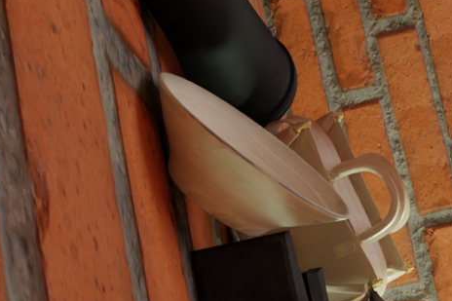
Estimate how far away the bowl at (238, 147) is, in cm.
67.8
